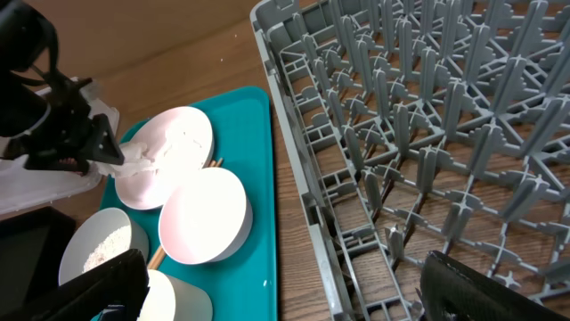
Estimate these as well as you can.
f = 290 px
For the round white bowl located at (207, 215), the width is 12 cm.
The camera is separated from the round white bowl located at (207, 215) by 38 cm.
